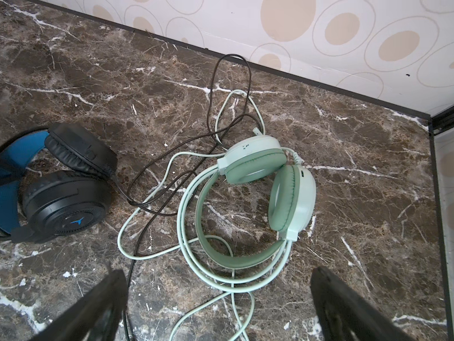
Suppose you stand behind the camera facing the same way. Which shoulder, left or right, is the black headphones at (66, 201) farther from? right
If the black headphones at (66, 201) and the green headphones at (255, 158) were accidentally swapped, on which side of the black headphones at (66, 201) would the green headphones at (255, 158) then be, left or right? left
